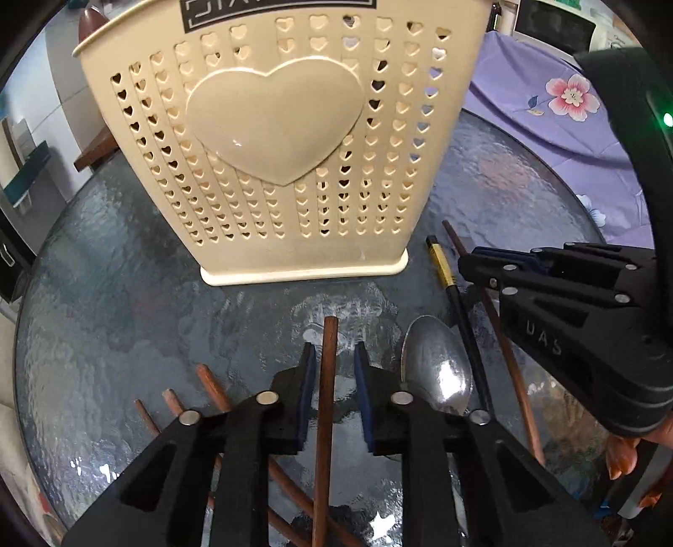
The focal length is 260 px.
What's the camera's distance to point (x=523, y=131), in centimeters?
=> 42.5 cm
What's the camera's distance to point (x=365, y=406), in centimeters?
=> 8.1 cm
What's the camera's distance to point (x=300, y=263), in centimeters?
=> 15.2 cm
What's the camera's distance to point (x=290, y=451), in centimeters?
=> 6.3 cm
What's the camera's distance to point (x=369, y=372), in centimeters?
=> 9.5 cm
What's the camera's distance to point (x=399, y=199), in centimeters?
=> 11.3 cm
